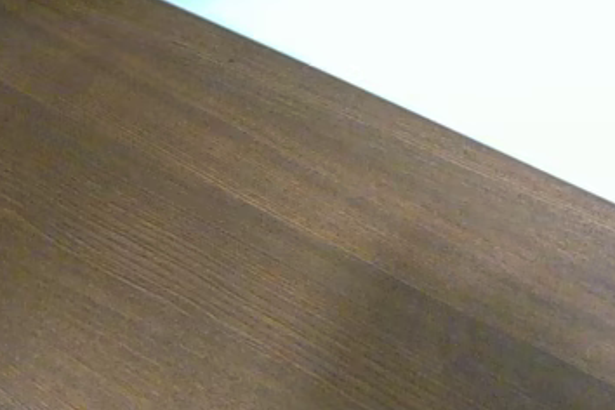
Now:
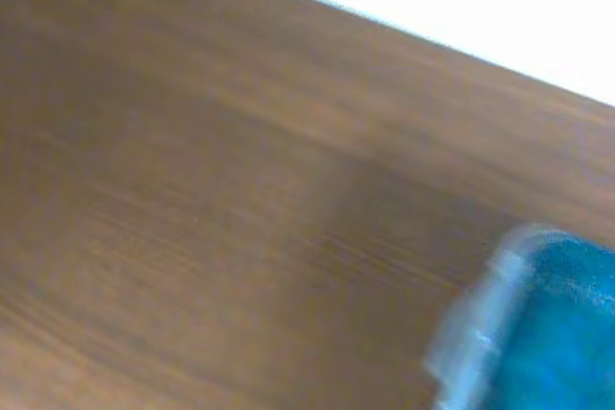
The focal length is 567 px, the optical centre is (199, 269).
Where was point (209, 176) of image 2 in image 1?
[197, 278]
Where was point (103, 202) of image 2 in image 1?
[72, 300]
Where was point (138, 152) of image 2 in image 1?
[118, 242]
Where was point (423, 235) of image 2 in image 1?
[439, 368]
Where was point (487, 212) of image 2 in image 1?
[515, 345]
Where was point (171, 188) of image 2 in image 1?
[152, 289]
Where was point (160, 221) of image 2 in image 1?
[136, 328]
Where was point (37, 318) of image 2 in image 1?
out of view
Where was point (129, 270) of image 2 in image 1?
[95, 385]
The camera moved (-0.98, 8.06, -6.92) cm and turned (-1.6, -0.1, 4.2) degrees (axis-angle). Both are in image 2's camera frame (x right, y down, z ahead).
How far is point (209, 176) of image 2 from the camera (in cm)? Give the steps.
Same point in image 1: (197, 278)
Lens distortion: small
With the camera's turn undone = (197, 278) rotated by (1.6, 0.1, -4.2) degrees = (198, 262)
Shift in y = 262 - 176 = 86 px
Pixels from centre = 262 - 269 = -7 px
Depth = (focal length × move down - pixels from centre × move ahead) / shift = (567 × 8.06 - (-7) × (-6.92)) / 86 = (4570.02 - 48.44) / 86 = 4521.58 / 86 = 52.6 cm
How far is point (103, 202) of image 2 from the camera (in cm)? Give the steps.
Same point in image 1: (72, 300)
Lens distortion: small
With the camera's turn undone = (72, 300) rotated by (1.6, 0.1, -4.2) degrees = (75, 293)
Shift in y = 293 - 202 = 91 px
Pixels from centre = 293 - 269 = 24 px
Depth = (focal length × move down - pixels from centre × move ahead) / shift = (567 × 8.06 - 24 × (-6.92)) / 91 = (4570.02 - (-166.08)) / 91 = 4736.1 / 91 = 52.0 cm
